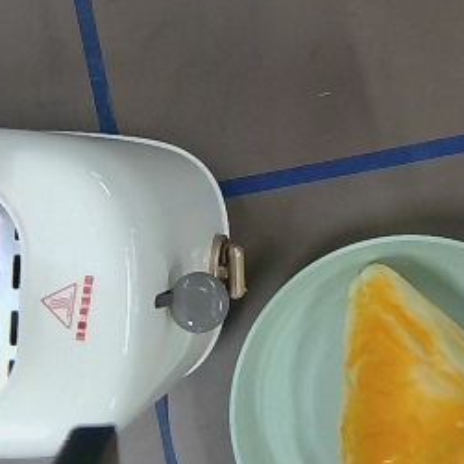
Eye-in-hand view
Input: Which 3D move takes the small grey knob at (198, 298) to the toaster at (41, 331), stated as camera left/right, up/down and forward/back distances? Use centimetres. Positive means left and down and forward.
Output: [+5.8, +0.9, -1.8]
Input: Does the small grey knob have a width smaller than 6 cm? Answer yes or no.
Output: Yes
